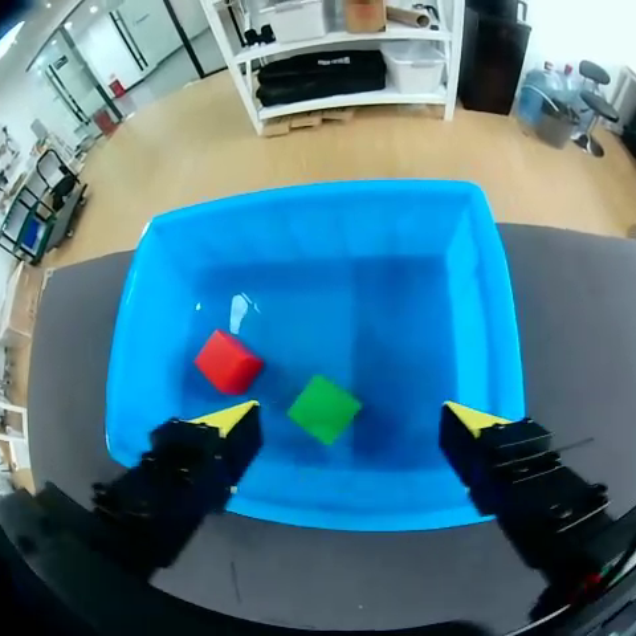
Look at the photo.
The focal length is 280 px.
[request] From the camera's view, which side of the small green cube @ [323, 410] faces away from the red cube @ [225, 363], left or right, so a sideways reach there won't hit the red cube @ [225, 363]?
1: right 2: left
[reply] 1
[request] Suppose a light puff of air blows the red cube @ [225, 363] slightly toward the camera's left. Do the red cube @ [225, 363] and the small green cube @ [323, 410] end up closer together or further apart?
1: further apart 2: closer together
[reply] 1
